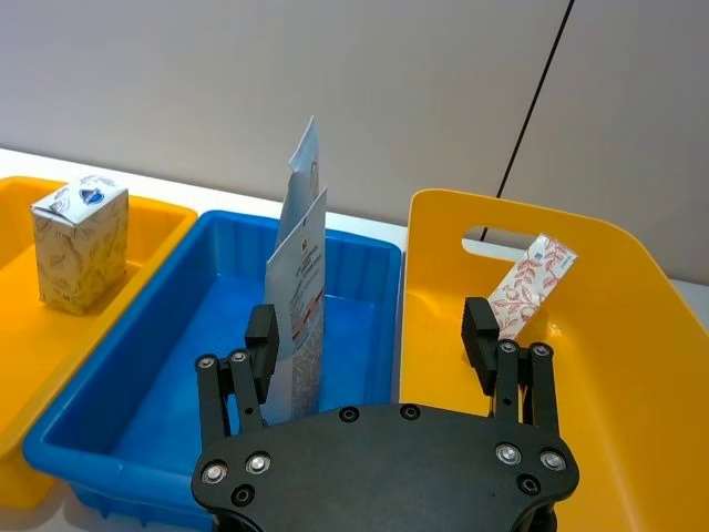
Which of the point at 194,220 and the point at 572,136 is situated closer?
the point at 194,220

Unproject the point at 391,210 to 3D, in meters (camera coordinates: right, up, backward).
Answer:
(0.045, 0.068, -0.557)

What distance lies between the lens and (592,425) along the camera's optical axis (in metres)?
0.355

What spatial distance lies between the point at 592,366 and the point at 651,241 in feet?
0.810

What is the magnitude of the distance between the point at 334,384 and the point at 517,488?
260 mm

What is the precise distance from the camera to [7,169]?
0.526 metres

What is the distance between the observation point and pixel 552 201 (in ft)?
1.712

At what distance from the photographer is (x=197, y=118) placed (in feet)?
1.685

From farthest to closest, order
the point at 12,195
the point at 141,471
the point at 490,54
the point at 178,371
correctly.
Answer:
the point at 490,54 > the point at 12,195 > the point at 178,371 > the point at 141,471

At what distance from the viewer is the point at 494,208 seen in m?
0.380

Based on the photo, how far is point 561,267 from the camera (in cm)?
35.2

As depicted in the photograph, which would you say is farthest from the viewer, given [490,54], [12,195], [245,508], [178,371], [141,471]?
[490,54]

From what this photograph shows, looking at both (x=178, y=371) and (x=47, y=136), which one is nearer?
(x=178, y=371)

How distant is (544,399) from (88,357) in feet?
0.812

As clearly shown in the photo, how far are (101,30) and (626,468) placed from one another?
638 millimetres

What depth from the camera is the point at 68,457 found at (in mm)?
207

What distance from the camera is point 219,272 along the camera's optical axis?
419 millimetres

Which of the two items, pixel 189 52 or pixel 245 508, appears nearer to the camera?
pixel 245 508

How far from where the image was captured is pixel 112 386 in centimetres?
26.4

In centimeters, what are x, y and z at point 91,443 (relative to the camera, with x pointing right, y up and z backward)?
(-15.3, -10.4, -24.9)

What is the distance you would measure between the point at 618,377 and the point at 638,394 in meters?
0.026

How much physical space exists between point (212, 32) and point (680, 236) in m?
0.591

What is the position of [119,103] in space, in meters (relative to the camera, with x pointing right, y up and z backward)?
(-0.282, 0.190, -0.513)
